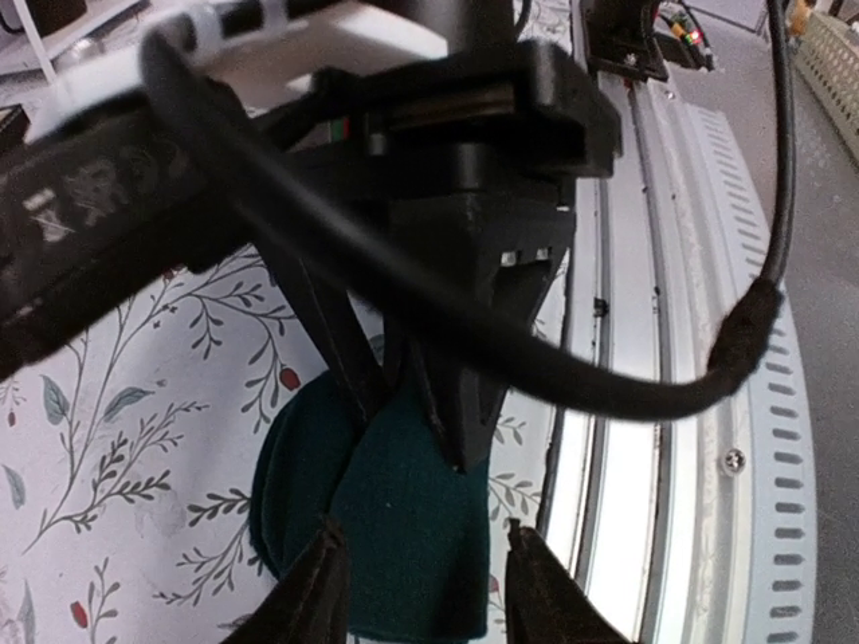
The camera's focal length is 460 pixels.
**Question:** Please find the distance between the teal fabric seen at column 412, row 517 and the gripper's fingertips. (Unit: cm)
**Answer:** 1.8 centimetres

